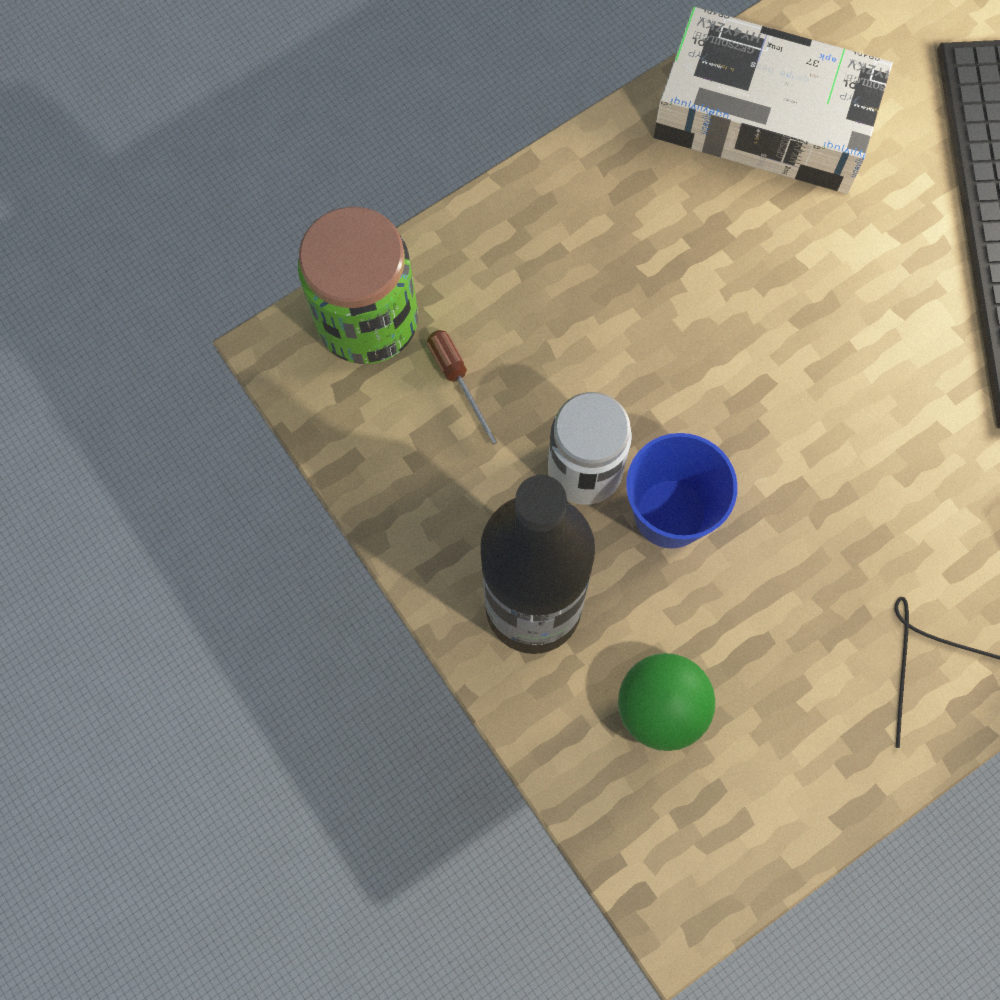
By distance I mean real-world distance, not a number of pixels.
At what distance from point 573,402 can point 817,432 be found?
0.761 ft

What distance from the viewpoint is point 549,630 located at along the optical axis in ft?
3.245

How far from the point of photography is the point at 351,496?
1.113m

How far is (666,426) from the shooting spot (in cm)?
112.7

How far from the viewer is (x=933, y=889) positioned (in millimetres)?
1646

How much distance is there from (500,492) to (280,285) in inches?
34.27

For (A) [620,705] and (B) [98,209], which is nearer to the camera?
(A) [620,705]

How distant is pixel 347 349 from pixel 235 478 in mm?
729

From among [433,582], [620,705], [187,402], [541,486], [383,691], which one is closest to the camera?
[541,486]

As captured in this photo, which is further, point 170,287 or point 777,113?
point 170,287

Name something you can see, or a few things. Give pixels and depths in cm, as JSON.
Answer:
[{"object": "ball", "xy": [666, 702], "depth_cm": 99.2}, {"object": "box", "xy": [771, 100], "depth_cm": 114.3}]

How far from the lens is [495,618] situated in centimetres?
100.9

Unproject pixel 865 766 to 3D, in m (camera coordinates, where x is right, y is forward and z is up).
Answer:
(0.279, 1.048, -0.204)

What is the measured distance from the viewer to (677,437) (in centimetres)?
104.4

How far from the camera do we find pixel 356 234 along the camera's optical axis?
104.2cm

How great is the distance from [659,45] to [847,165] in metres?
0.917

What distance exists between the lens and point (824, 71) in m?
1.150

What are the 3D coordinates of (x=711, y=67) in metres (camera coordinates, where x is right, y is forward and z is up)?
(0.178, 1.153, 0.363)
